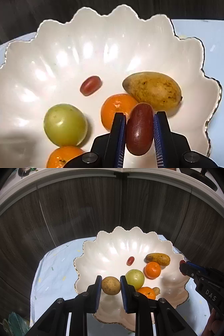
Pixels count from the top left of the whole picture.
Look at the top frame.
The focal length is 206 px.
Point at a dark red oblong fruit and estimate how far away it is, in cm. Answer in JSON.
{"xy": [139, 130], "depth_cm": 11.8}
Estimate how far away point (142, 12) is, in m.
0.629
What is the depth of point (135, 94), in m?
0.211
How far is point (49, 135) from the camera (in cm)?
19.4
